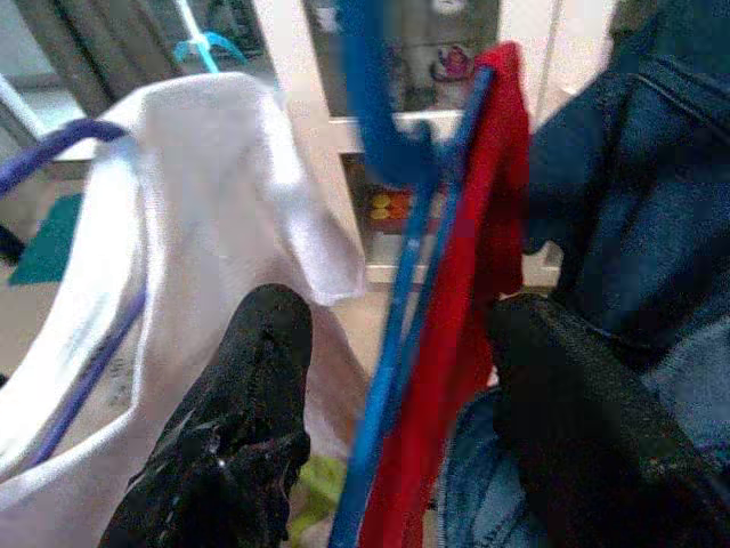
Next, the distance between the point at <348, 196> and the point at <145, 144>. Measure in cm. It comes to 61.9 cm.
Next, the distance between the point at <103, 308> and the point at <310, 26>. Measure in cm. It comes to 51.5 cm.
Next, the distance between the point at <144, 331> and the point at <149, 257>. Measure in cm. It comes to 4.0 cm.
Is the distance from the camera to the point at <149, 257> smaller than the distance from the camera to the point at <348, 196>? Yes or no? yes
